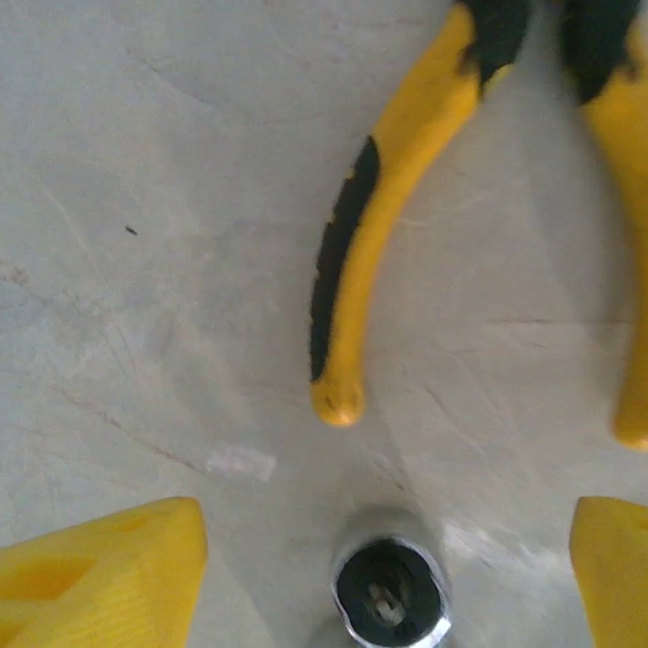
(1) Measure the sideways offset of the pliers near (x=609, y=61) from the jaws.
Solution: It's 3.9 centimetres to the right.
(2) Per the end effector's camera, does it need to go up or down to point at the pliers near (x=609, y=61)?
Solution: That's a move up.
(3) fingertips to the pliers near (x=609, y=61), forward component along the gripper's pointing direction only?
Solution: Close to 3.5 centimetres.
